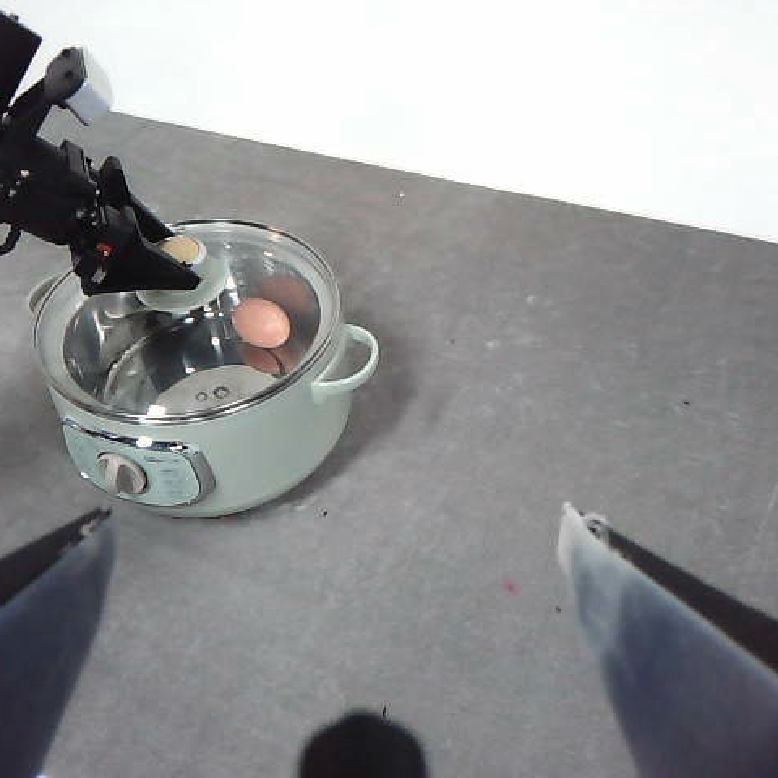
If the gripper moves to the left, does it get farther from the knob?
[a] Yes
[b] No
[b]
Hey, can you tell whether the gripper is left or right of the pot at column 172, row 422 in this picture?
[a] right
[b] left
[a]
